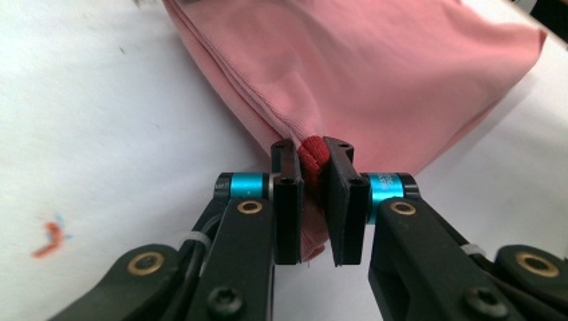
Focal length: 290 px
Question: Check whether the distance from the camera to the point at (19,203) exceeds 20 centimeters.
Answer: no

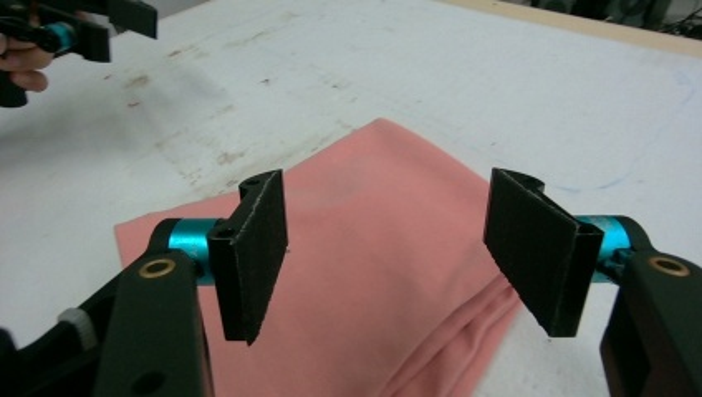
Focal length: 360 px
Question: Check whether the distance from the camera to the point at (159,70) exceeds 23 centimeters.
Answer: yes

